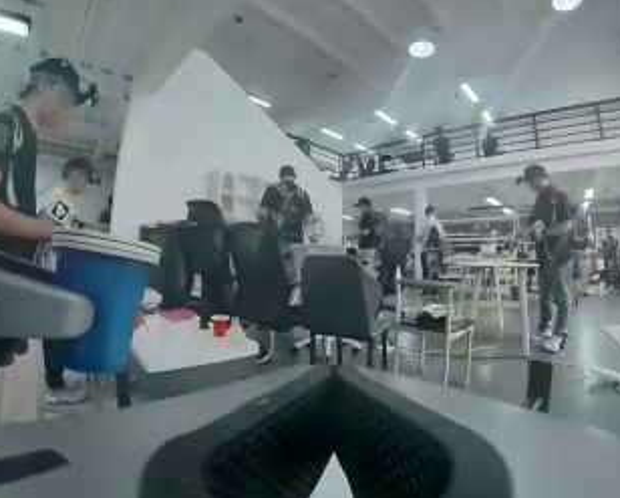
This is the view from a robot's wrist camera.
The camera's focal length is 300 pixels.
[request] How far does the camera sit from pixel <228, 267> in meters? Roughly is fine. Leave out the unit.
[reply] 2.0
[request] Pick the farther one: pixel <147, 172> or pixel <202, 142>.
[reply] pixel <202, 142>
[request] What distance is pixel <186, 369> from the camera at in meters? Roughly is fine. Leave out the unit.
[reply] 0.9
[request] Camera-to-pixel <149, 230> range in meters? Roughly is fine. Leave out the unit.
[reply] 2.6
